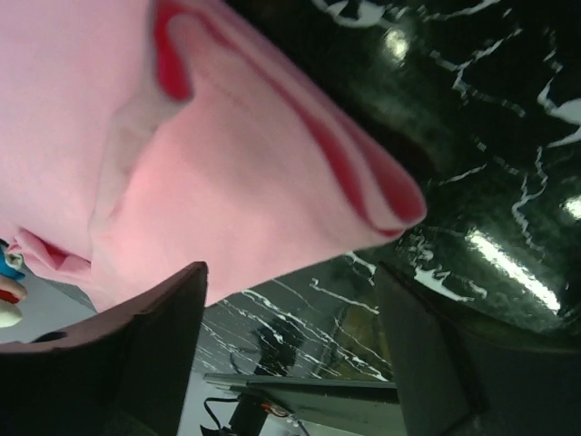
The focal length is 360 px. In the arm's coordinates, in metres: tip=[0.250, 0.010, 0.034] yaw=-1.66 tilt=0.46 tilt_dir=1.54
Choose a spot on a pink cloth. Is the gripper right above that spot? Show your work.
Pink cloth: pixel (166, 144)
Spot straight below the gripper: (309, 234)
Offset right in the image ≈ -0.071 m
Offset up in the image ≈ 0.027 m
Image right, in the arm's axes = (cos(yaw), sin(yaw)) = (cos(-1.66), sin(-1.66)) = (-0.089, -0.996)
Image up, in the arm's axes = (-sin(yaw), cos(yaw)) = (0.996, -0.089)
Move = offset right × image right + offset up × image up = -0.071 × (-0.089, -0.996) + 0.027 × (0.996, -0.089) = (0.033, 0.068) m
New position = tip + move = (0.250, 0.010) + (0.033, 0.068) = (0.283, 0.078) m
Length of the move = √(0.033² + 0.068²) = 0.076 m
Lined up (within 0.02 m)? 0.076 ≥ 0.02, so no
